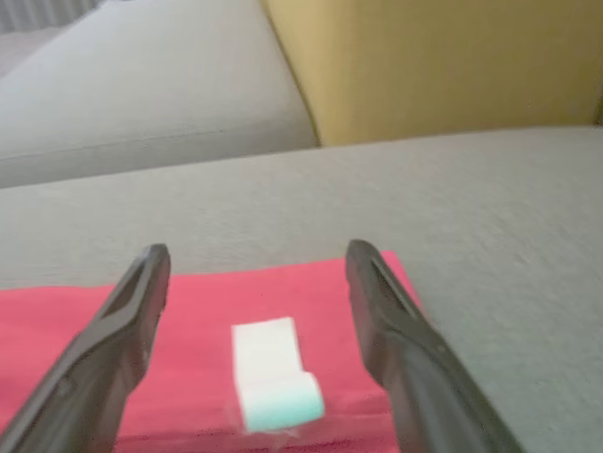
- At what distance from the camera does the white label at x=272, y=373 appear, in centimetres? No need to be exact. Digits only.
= 17
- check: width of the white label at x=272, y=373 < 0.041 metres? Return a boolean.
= true
